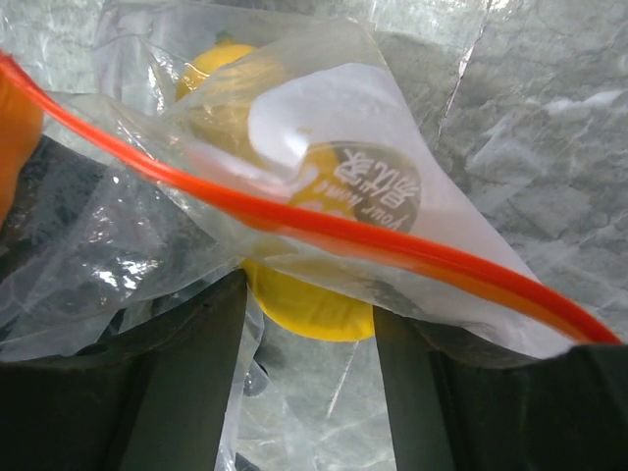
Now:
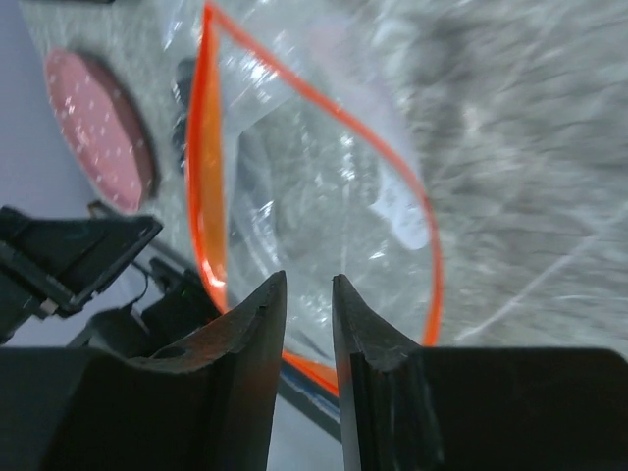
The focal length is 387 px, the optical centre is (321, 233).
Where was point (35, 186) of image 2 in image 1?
out of view
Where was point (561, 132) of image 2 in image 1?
out of view
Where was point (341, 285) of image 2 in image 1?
on the gripper
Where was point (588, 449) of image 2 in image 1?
on the gripper
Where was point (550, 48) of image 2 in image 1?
out of view
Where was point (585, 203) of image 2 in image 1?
out of view
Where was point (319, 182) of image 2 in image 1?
hidden
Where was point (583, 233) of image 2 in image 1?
out of view
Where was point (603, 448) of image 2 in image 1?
on the gripper
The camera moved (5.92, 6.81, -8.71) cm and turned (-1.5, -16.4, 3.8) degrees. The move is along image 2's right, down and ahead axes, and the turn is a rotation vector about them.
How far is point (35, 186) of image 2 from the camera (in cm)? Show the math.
In image 1: out of view, so can't triangulate
Depth ≈ 58.6 cm
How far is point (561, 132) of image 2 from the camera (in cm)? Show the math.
In image 1: out of view, so can't triangulate
Depth ≈ 16.7 cm
